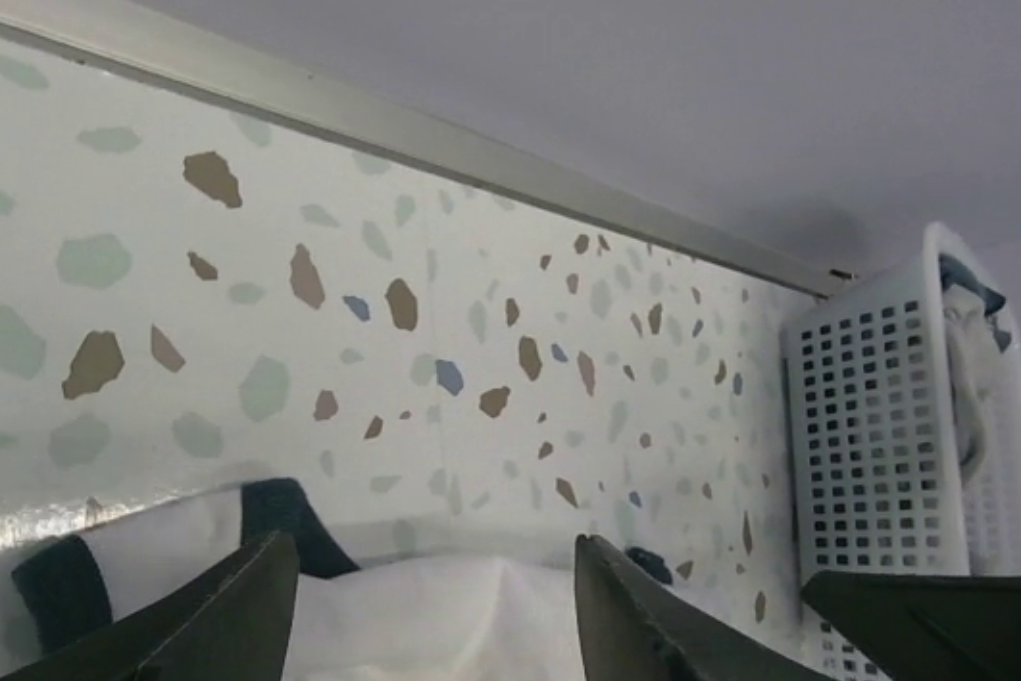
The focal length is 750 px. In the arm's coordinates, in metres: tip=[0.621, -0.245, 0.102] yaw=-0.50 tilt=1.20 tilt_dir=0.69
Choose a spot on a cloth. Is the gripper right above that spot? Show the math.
Cloth: pixel (100, 574)
Spot straight below the gripper: (219, 558)
Error right in the image ≈ -0.036 m
Error up in the image ≈ -0.005 m
Image right, in the arm's axes = (cos(yaw), sin(yaw)) = (cos(-0.50), sin(-0.50)) = (0.878, -0.479)
Image up, in the arm's axes = (-sin(yaw), cos(yaw)) = (0.479, 0.878)
Move = error right × image right + error up × image up = -0.036 × (0.878, -0.479) + (-0.005) × (0.479, 0.878) = (-0.034, 0.013) m
New position = tip + move = (0.621, -0.245) + (-0.034, 0.013) = (0.587, -0.232) m
Distance to move = √((-0.034)² + 0.013²) = 0.036 m
Lined up (within 0.02 m)? 0.036 ≥ 0.02, so no
